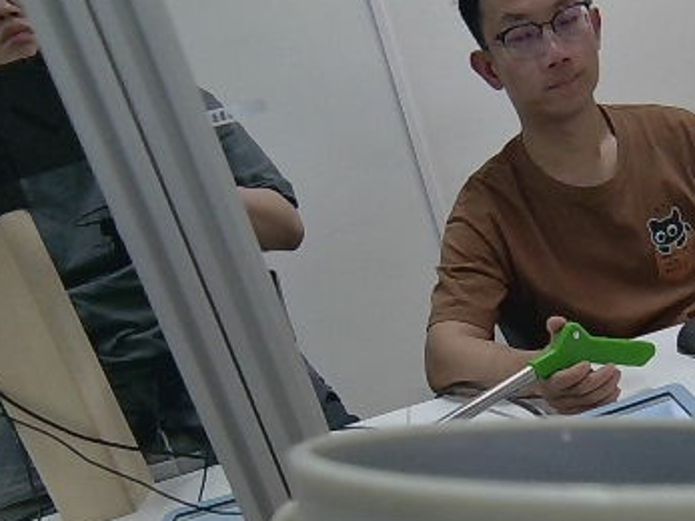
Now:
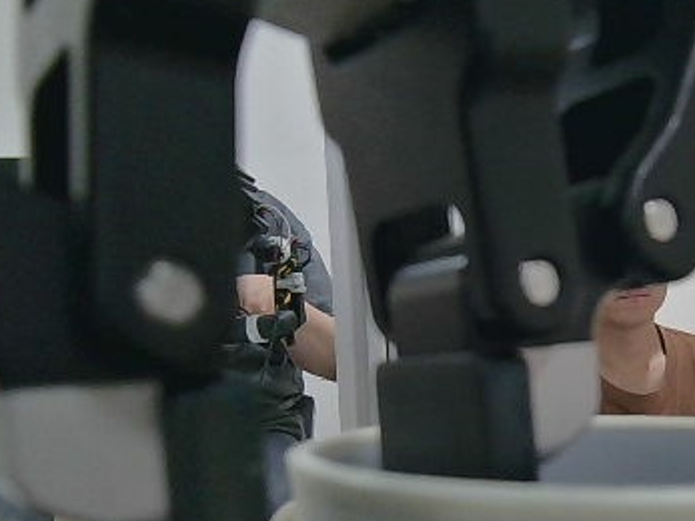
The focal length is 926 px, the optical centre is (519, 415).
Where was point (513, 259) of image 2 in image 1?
out of view
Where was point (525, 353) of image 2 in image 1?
out of view
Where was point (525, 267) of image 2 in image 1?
out of view
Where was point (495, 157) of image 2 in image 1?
out of view
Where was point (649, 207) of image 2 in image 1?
out of view
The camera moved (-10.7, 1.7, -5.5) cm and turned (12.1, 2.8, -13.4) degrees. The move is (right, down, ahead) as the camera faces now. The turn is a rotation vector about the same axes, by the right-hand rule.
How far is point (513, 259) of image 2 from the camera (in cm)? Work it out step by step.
In image 1: out of view, so can't triangulate
Depth by eye ≈ 11.1 cm
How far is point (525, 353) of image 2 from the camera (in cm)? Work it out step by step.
In image 1: out of view, so can't triangulate
Depth by eye ≈ 11.7 cm
